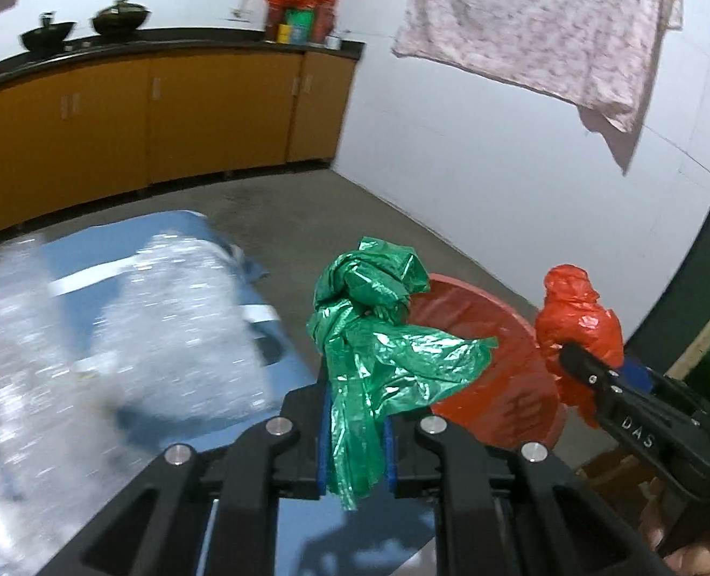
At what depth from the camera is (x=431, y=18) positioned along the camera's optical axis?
115.0 centimetres

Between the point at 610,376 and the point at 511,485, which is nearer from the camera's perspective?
the point at 511,485

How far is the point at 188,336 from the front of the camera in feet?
0.730

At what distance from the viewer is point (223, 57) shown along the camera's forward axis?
1.133 meters

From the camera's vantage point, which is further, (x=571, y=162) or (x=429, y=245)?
(x=429, y=245)

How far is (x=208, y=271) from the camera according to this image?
0.889 feet

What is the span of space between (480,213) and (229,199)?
3.839ft

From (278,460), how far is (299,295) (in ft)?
3.354

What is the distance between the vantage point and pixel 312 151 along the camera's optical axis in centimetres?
182.5

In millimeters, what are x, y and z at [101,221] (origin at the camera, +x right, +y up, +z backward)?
(-1120, 287, -1122)

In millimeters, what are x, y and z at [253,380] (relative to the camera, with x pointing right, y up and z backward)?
(-75, -68, -230)

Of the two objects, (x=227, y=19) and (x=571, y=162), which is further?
(x=227, y=19)

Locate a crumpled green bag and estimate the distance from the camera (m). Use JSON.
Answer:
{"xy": [384, 339], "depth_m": 0.103}

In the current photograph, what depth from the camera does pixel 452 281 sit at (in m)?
0.419

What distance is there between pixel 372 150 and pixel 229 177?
80.5 cm

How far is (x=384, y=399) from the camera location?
90 millimetres

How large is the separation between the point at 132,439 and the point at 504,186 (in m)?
1.443

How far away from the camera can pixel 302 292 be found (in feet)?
3.576
